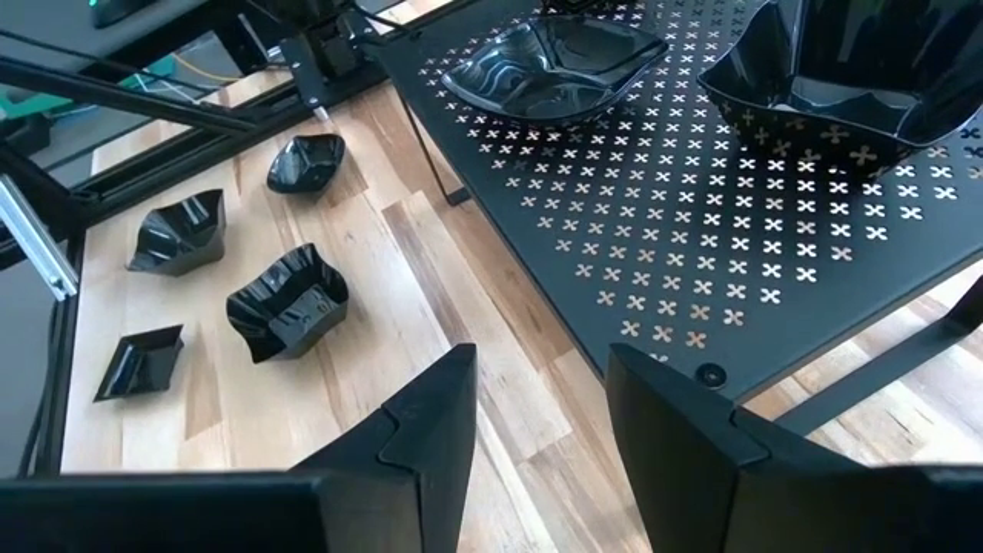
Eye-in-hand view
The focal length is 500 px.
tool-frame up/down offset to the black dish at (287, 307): Down 11.7 cm.
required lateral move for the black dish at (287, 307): Left.
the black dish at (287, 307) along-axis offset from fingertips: 28.7 cm.
